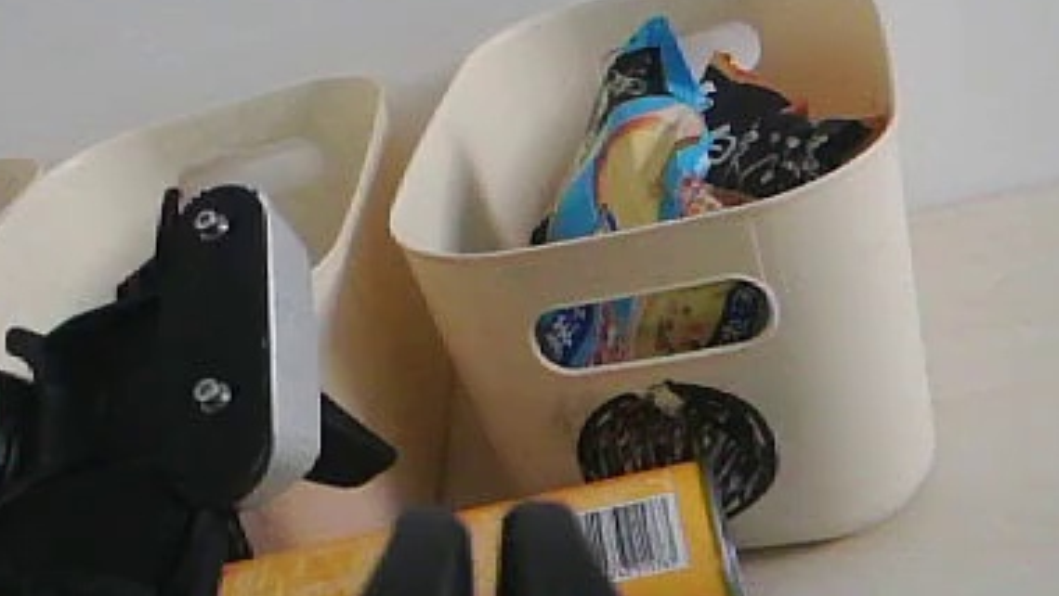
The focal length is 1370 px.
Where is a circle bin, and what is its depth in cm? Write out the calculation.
Location: (834, 382)
Edges: (427, 301), (907, 233)
Span in the image = sqrt((907 - 427)^2 + (301 - 233)^2) = 485 px
Actual span: about 16.1 cm
Distance from the camera = focal length * actual span / span in the image = 1370 * 16.1 / 485 = 45.5 cm
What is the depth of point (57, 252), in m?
0.644
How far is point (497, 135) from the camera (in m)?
0.620
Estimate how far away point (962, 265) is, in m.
0.617
